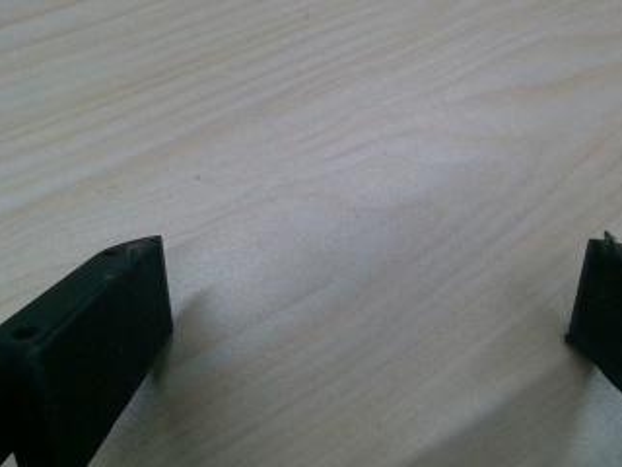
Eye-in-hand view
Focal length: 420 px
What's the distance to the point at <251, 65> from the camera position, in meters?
approx. 0.136 meters
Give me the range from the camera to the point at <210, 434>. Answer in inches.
approx. 3.5 inches
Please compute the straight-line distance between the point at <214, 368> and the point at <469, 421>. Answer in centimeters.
approx. 5.7 centimeters
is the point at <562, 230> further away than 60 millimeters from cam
yes
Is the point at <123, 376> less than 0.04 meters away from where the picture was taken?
no
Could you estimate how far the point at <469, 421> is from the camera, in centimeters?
approx. 8.8 centimeters
